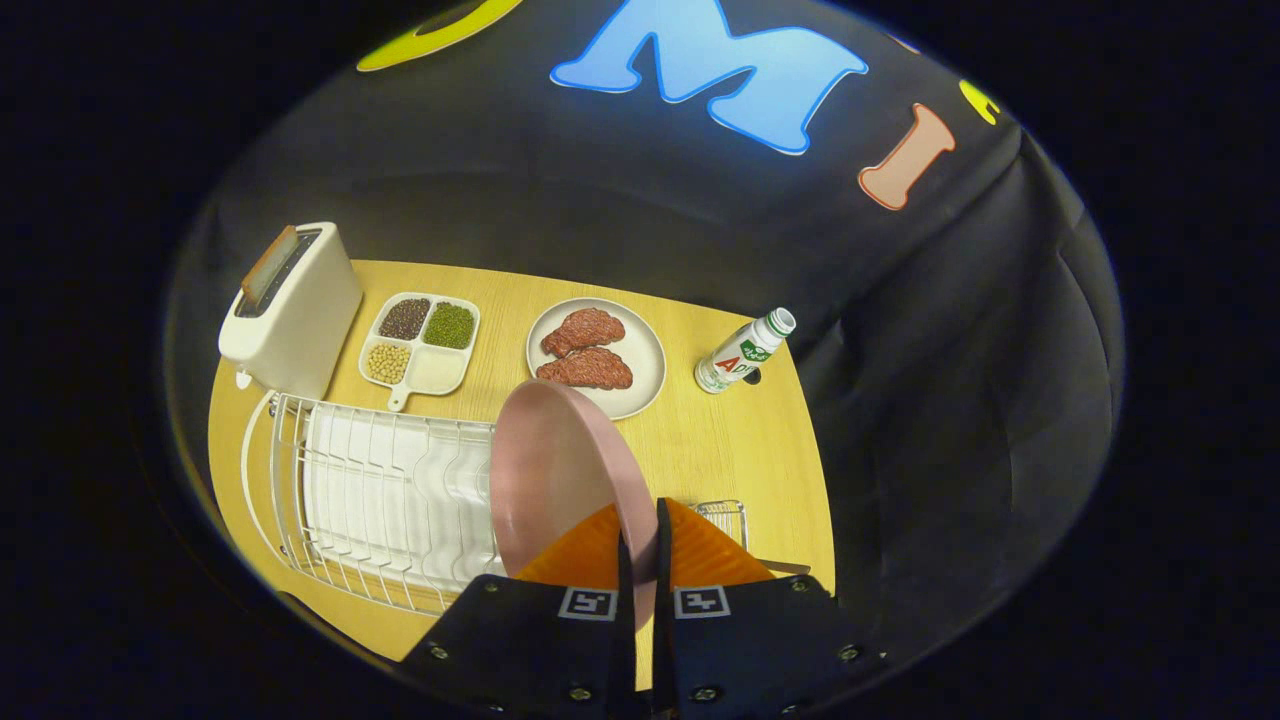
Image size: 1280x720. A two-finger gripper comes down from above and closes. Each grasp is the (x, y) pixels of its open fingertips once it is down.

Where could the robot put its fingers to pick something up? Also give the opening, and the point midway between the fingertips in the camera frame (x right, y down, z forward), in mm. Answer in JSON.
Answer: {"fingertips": [[761, 308], [777, 351]], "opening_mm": 79, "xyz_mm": [154, -66, 401]}

